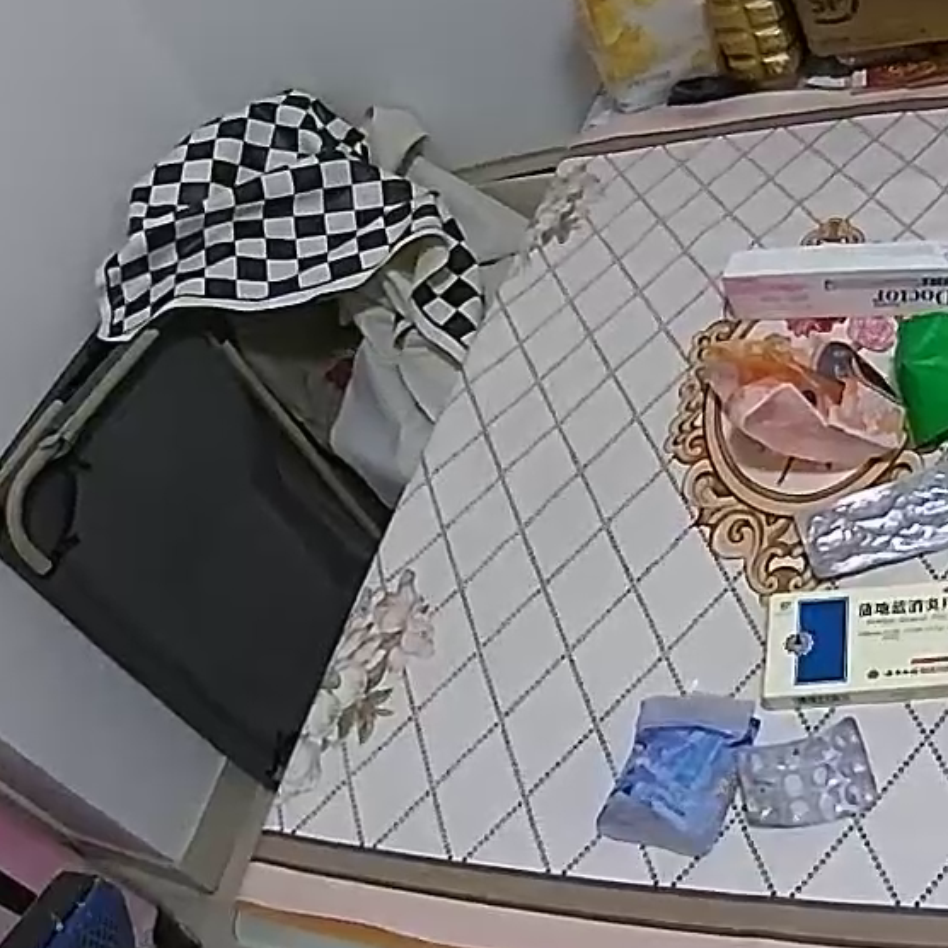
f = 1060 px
1. Suppose a toy car drives from the blue wrapper straight to the photo's left side. Does it have to cross the middle of the photo?
yes
2. With the camera held level facing north, which way from centre lies the blue wrapper, west or east?
east
